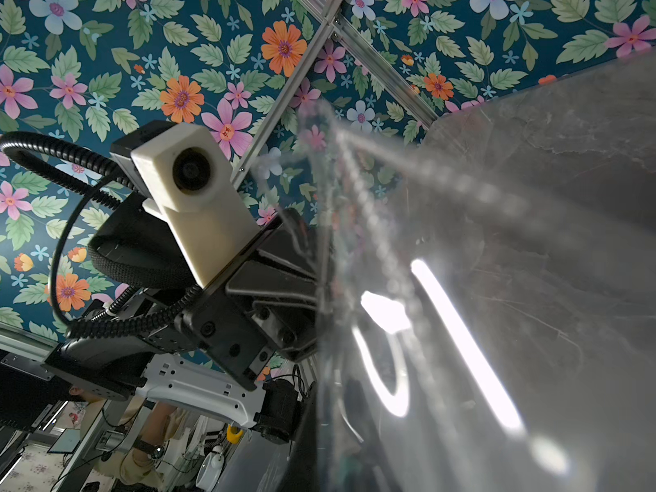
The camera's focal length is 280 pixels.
- How much deeper does the point at (233, 112) sit in the image than the point at (234, 251)?
- 51.8 centimetres.
- Tell me: the point at (546, 191) or the point at (16, 348), which is nearer the camera?
- The point at (546, 191).
- Between the point at (233, 112) and the point at (234, 251), what's the distance?
- 63.6 centimetres.
- Depth to the point at (612, 230), please.
- 31.2 centimetres.
- Length of the straight line joining the point at (612, 230) and the point at (126, 40)?
- 91.7 centimetres.
